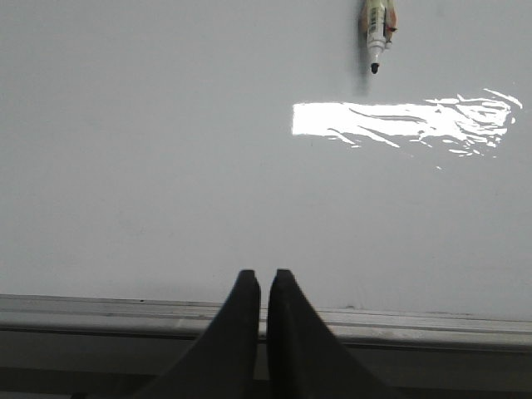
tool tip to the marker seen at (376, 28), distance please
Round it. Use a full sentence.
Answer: Right now, the marker seen at (376, 28) is 28 cm from the gripper tips.
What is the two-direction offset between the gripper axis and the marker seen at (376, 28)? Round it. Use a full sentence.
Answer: The sideways and vertical offset from the gripper's axis to the marker seen at (376, 28) is 9 cm to the right and 7 cm up.
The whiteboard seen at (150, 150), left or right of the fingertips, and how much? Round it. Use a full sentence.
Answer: Lining my fingers up with the whiteboard seen at (150, 150) takes a sideways move of 9 cm to the left.
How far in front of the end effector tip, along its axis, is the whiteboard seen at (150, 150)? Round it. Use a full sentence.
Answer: Along where the gripper points, the separation between its tips and the whiteboard seen at (150, 150) is 21 cm.
